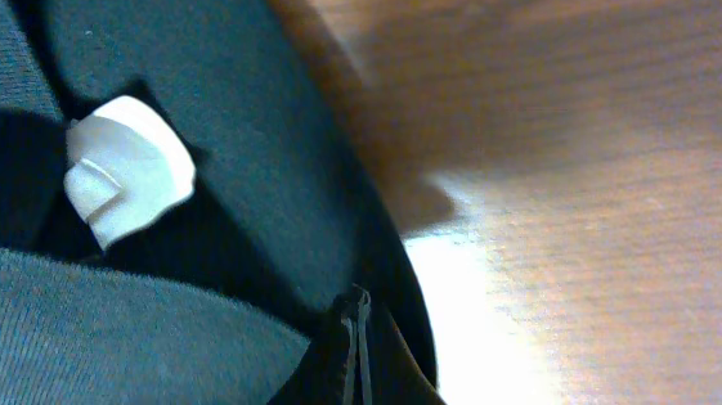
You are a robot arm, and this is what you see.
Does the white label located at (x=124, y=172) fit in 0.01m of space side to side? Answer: No.
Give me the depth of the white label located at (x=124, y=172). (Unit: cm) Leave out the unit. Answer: 9.7
